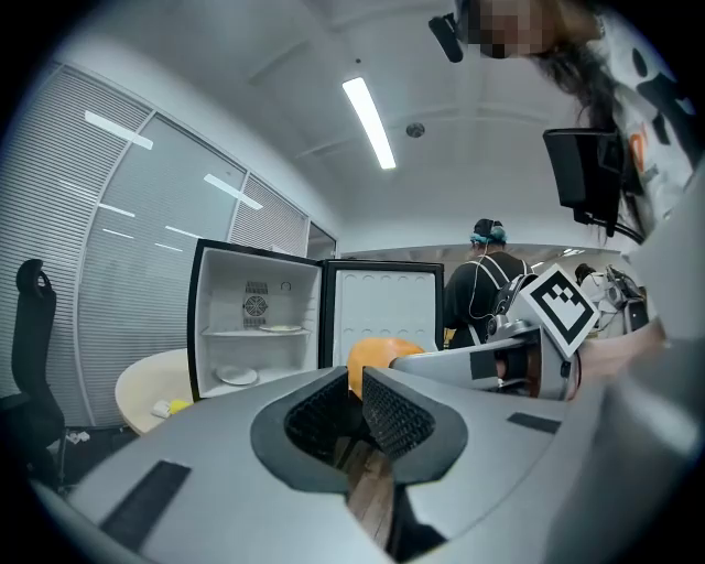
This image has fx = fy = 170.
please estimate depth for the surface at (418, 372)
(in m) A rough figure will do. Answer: Somewhere near 0.10 meters.
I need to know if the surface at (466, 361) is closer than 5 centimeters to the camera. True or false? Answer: False.
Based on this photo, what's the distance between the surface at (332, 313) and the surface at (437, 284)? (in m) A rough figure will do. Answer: About 0.36 meters.
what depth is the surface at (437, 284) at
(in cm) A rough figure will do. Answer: About 52 centimeters from the camera.
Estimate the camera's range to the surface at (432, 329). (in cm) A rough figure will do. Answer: 50 centimeters or so.
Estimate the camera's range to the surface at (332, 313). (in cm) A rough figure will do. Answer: Approximately 52 centimeters.
